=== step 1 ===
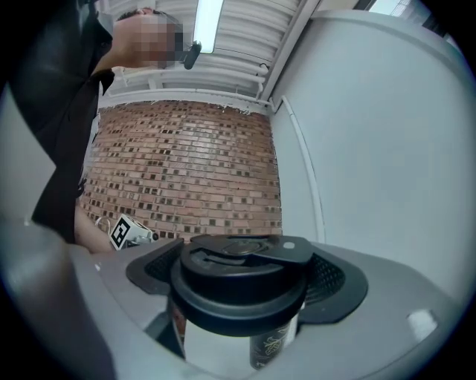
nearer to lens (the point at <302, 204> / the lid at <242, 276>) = lid at <242, 276>
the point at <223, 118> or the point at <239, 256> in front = point at <239, 256>
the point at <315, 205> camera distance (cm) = 56.8
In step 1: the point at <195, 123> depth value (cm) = 103.2
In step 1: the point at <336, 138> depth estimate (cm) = 47.0
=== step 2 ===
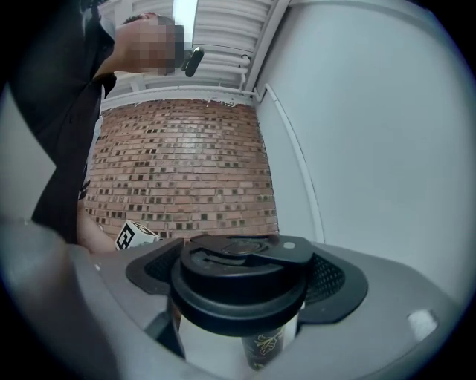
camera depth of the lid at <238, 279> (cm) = 6.1
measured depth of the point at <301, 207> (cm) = 62.9
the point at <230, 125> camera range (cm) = 107.9
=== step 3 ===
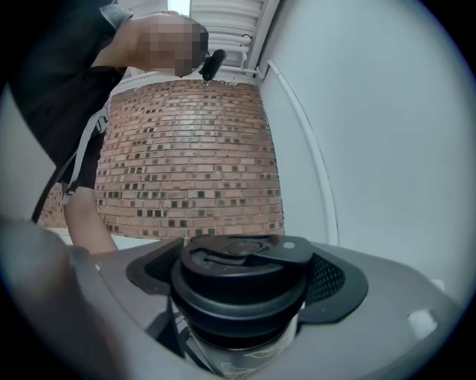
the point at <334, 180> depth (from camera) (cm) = 39.4
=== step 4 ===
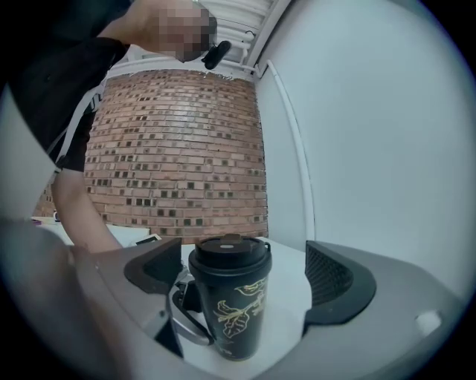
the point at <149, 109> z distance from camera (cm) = 68.4
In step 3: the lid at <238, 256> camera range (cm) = 7.7
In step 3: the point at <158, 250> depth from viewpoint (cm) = 7.0
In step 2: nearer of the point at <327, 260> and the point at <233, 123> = point at <327, 260>
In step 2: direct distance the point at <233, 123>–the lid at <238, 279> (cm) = 126.6
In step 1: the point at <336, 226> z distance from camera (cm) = 44.1
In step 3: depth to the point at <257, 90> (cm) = 107.3
